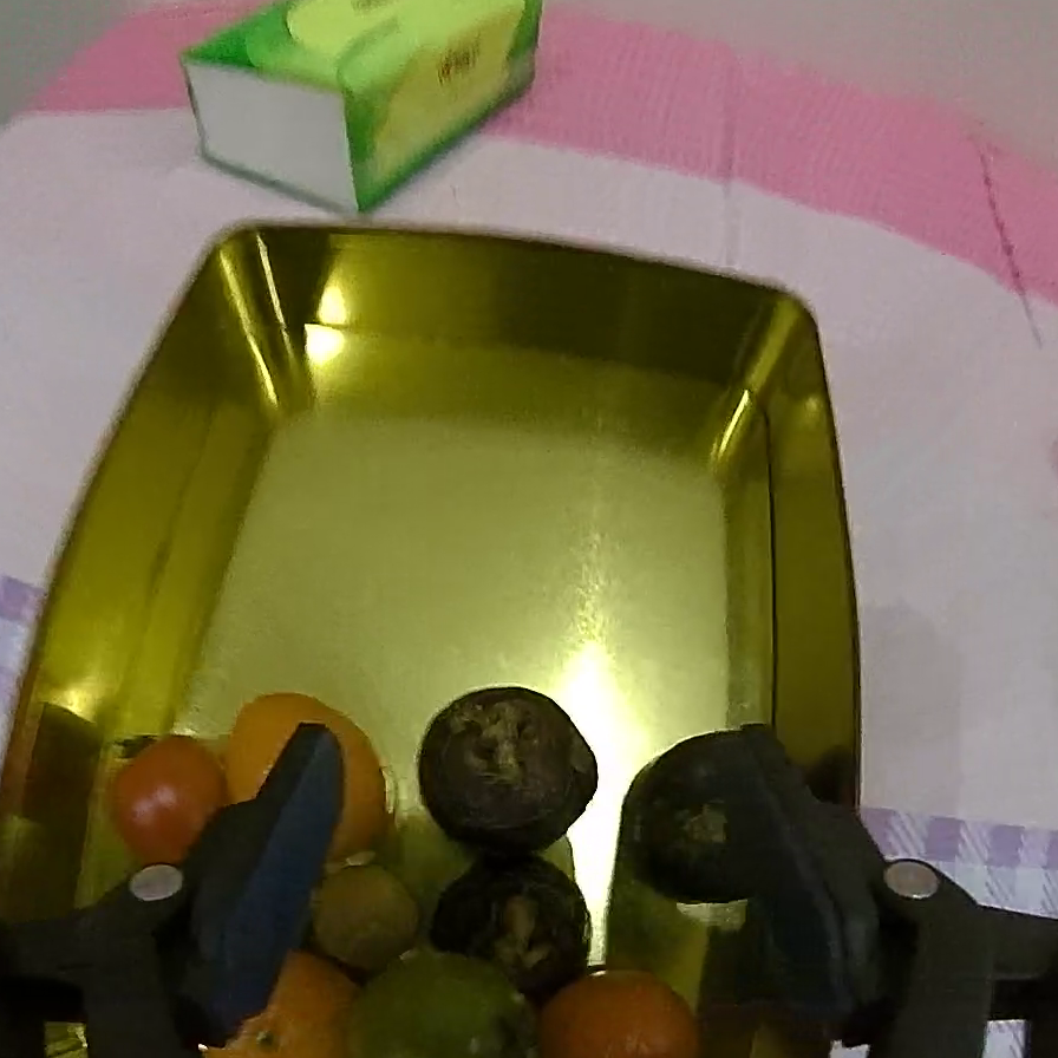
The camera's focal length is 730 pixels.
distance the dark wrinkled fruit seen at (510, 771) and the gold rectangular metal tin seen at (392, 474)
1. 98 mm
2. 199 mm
1. 98 mm
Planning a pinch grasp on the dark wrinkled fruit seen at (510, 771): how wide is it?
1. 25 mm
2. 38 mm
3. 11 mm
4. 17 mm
2. 38 mm
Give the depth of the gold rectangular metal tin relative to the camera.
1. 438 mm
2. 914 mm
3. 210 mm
3. 210 mm
